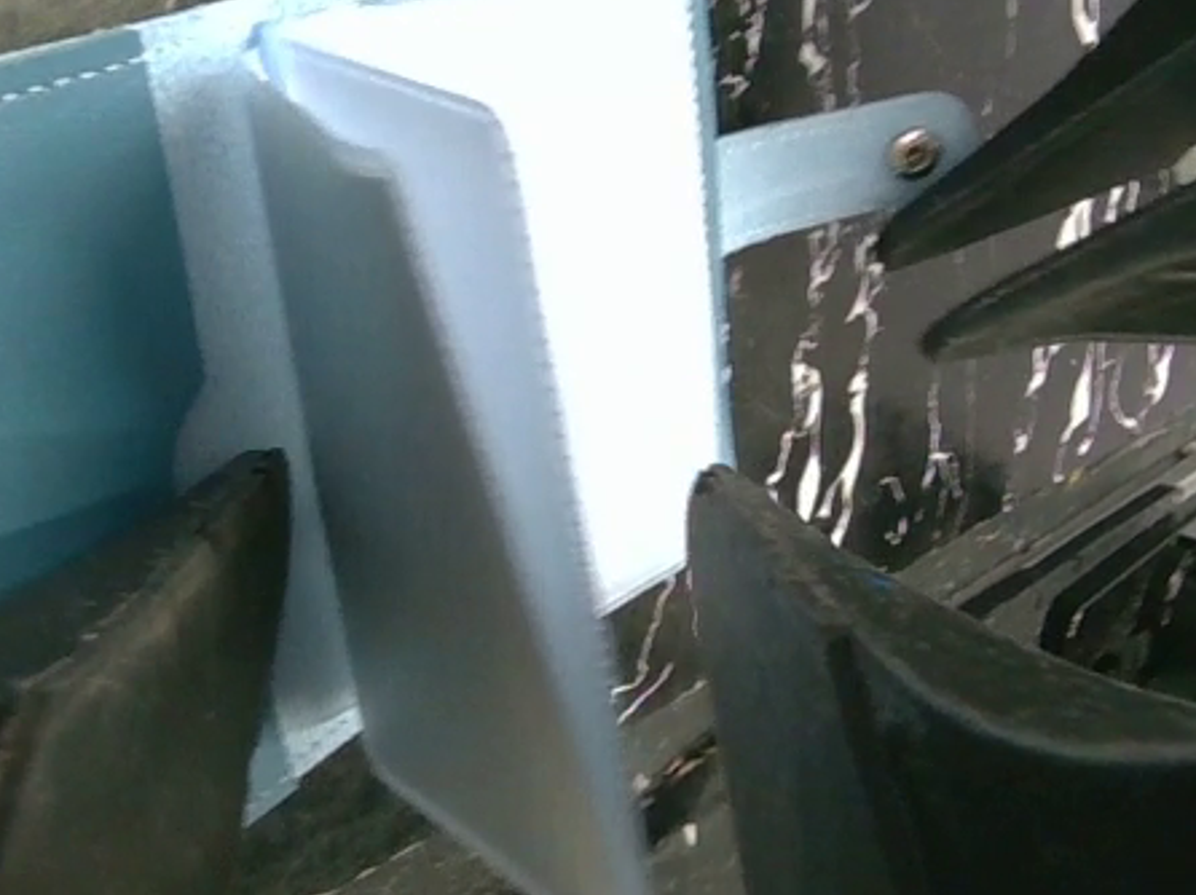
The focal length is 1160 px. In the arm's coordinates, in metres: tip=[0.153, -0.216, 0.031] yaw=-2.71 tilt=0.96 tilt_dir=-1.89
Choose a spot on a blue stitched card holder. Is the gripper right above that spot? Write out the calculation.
Blue stitched card holder: pixel (325, 218)
Spot straight below the gripper: (371, 446)
Gap right in the picture: about -0.021 m
Gap up in the picture: about 0.036 m
Picture right, in the arm's axes = (cos(yaw), sin(yaw)) = (cos(-2.71), sin(-2.71)) = (-0.908, -0.418)
Picture up, in the arm's axes = (-sin(yaw), cos(yaw)) = (0.418, -0.908)
Move = gap right * picture right + gap up * picture up = -0.021 * (-0.908, -0.418) + 0.036 * (0.418, -0.908) = (0.034, -0.024) m
Goal = tip + move = (0.153, -0.216) + (0.034, -0.024) = (0.187, -0.240) m
Length of the move = sqrt(0.034^2 + (-0.024)^2) = 0.042 m
Lined up (within 0.02 m)? 0.042 >= 0.02, so no
